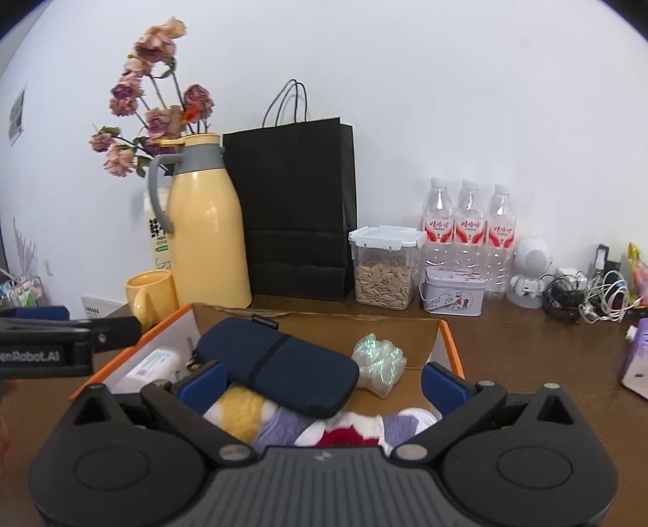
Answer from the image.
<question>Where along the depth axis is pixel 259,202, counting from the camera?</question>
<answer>54.6 centimeters.</answer>
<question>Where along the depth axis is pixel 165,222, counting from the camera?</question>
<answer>41.3 centimeters.</answer>
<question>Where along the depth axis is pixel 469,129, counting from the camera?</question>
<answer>47.3 centimeters.</answer>
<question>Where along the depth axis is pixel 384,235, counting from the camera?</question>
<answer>49.4 centimeters.</answer>
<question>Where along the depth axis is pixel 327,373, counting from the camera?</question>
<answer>23.4 centimeters.</answer>
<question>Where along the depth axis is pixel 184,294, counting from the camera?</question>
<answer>48.0 centimeters.</answer>
